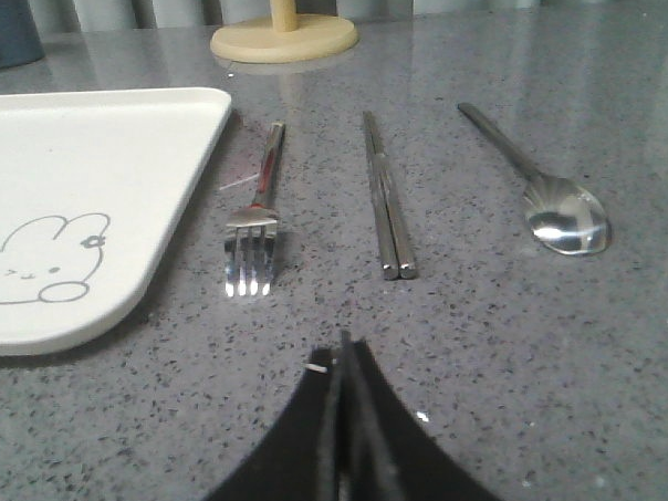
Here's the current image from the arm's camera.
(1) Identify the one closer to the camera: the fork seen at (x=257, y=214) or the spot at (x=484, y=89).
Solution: the fork seen at (x=257, y=214)
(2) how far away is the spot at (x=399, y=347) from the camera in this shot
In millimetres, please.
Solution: 196 mm
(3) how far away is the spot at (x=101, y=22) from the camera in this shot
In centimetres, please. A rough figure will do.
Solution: 64 cm
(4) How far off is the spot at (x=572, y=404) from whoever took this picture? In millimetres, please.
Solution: 173 mm
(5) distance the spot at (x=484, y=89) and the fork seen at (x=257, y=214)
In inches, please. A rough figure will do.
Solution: 10 in
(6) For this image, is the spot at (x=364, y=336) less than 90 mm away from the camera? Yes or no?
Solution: no
